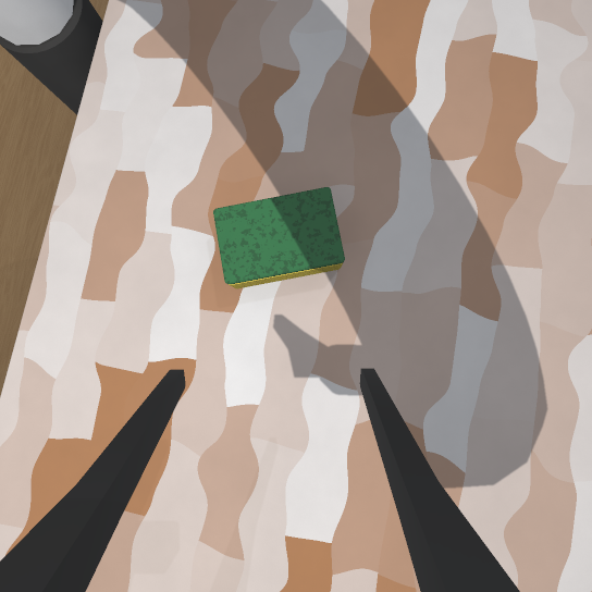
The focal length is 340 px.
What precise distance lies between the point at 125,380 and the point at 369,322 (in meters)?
0.21

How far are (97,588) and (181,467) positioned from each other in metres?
0.11

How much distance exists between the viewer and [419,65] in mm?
305

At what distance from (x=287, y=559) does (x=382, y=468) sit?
0.10 m

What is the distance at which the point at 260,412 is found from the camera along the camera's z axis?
0.28 m

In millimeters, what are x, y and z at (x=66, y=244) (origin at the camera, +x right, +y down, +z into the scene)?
(-202, -46, 303)

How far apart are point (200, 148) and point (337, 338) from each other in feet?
0.68

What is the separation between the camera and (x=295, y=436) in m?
0.28

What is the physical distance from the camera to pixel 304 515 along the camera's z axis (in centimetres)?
27.2

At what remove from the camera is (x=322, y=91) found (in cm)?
30.7

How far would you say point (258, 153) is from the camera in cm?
30.3

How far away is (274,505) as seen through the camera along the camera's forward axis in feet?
0.90

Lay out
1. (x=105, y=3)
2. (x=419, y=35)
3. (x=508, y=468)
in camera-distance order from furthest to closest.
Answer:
(x=105, y=3) → (x=419, y=35) → (x=508, y=468)

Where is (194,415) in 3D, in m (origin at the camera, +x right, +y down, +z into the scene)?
(-0.084, 0.099, 0.284)

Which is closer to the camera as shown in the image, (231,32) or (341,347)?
(341,347)

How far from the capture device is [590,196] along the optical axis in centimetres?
28.8

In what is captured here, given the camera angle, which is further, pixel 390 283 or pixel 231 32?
pixel 231 32
